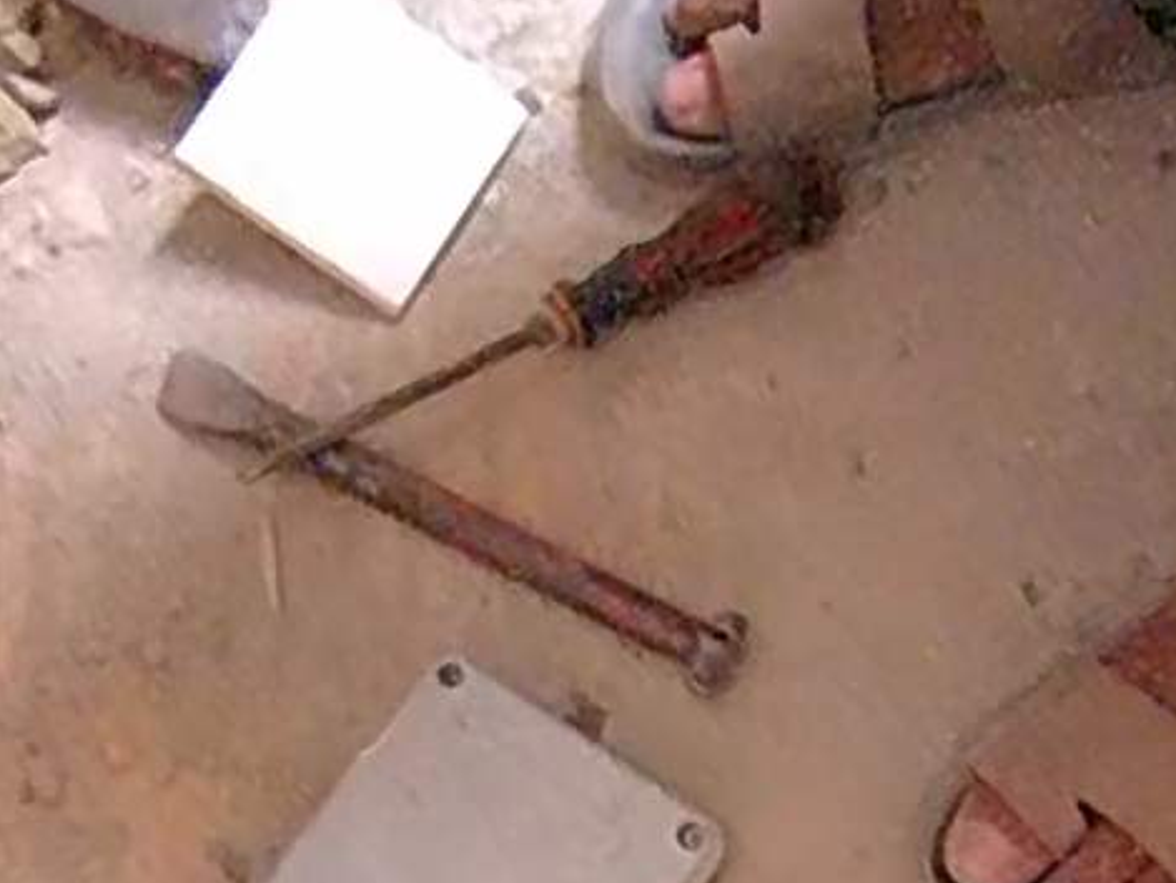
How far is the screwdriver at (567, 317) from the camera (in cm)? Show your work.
Edge pixels: (247, 475), (842, 193)
True span parallel to the image plane: about 21.7 cm
Span in pixels = sqrt((842 - 247)^2 + (475 - 193)^2) = 658 px
Focal length: about 1630 px
Distance = focal length * true span / span in pixels = 1630 * 21.7 / 658 = 53.8 cm
